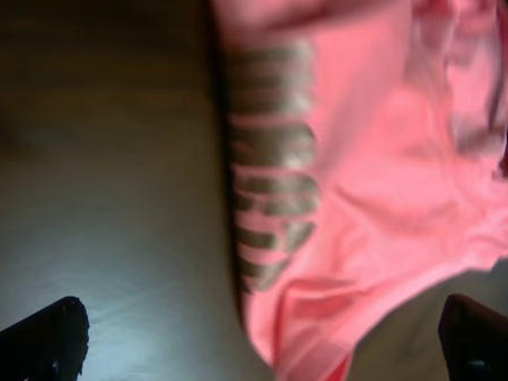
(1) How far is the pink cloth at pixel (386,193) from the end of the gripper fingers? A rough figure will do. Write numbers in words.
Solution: One hundred twenty-seven millimetres
